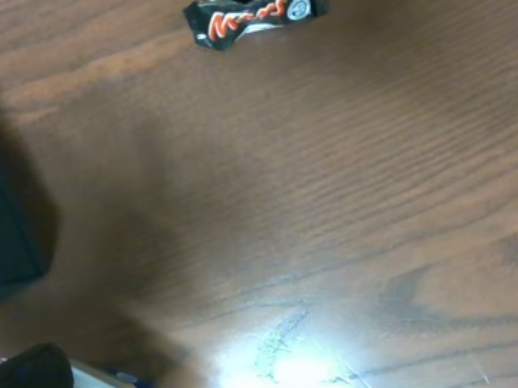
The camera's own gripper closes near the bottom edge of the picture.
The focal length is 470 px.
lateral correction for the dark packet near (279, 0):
Left 1.1 centimeters.
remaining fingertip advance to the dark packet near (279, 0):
22.1 centimeters.
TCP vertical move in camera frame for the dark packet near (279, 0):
Up.
